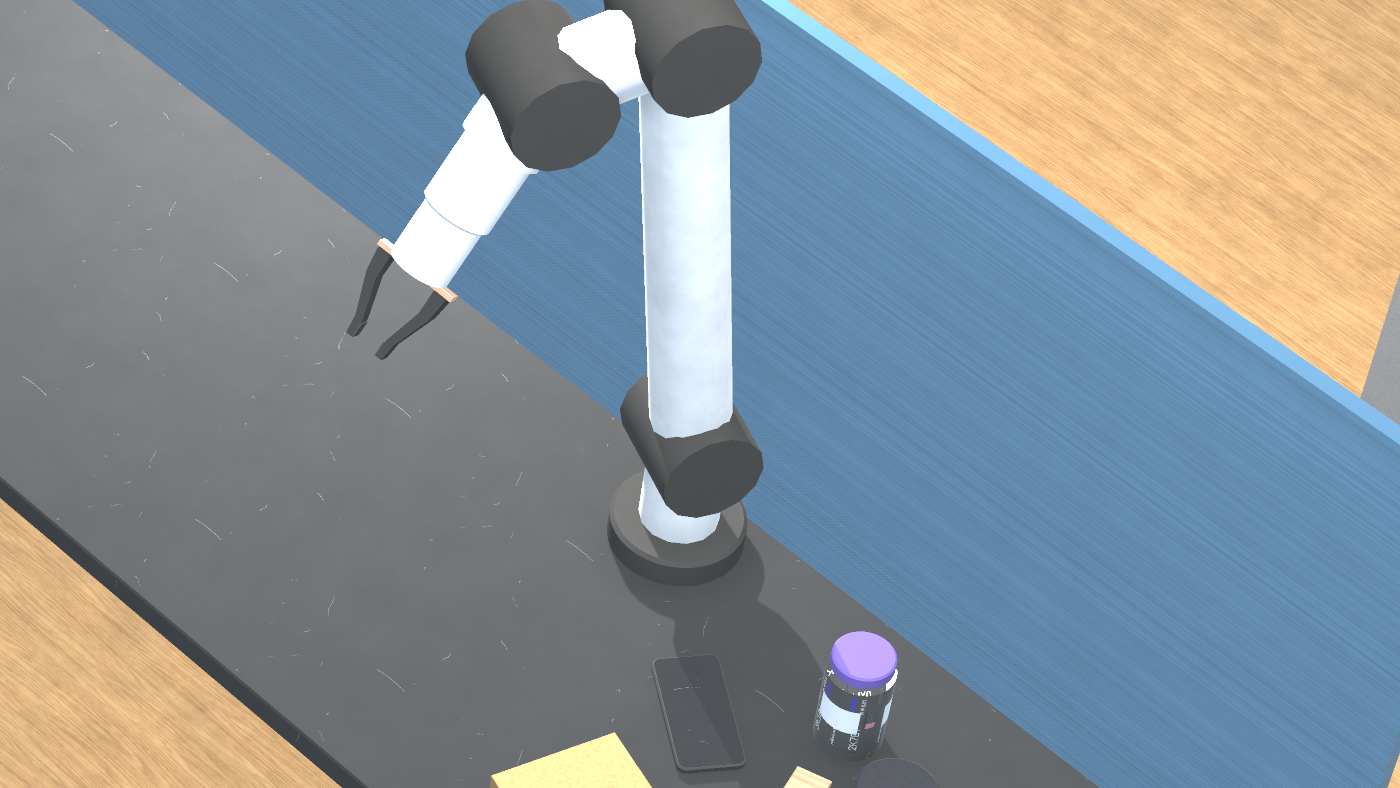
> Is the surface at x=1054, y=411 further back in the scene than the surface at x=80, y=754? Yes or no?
no
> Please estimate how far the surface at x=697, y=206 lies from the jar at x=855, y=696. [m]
0.50 meters
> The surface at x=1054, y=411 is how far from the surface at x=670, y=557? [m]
0.41 meters
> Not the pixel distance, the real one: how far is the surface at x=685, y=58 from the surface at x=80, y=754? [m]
1.82 meters
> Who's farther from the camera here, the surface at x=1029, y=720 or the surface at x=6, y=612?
the surface at x=6, y=612
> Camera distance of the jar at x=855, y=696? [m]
4.17 meters
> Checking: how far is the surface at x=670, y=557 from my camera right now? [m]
4.35 meters
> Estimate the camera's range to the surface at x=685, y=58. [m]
3.85 meters
